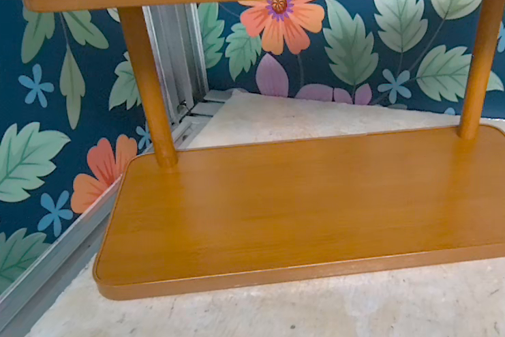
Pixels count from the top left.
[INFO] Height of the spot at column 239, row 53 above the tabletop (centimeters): 4
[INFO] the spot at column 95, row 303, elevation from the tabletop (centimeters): 0
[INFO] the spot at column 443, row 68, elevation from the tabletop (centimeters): 4
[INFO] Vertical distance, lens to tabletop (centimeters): 19
